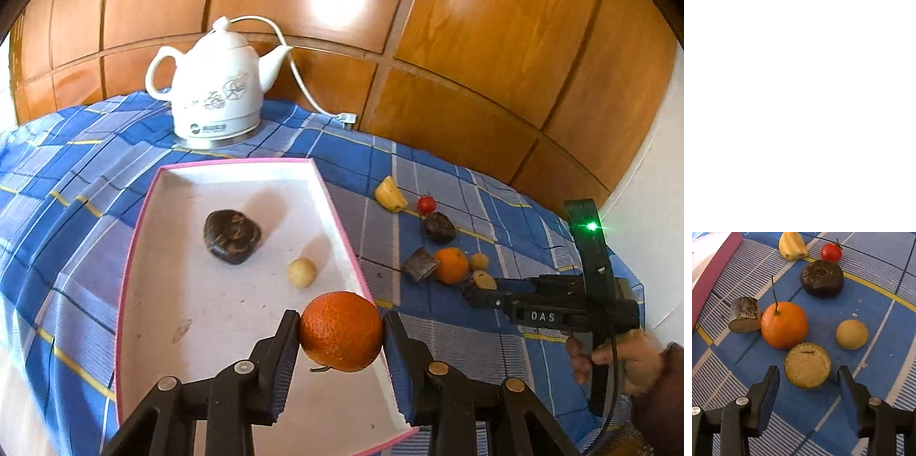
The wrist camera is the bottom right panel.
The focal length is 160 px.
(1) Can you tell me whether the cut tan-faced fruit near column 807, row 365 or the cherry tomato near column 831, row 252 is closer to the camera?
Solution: The cut tan-faced fruit.
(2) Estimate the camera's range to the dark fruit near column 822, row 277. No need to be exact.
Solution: Approximately 6 inches.
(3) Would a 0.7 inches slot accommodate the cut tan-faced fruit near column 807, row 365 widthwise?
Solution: No.
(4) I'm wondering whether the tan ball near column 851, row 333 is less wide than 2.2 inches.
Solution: Yes.
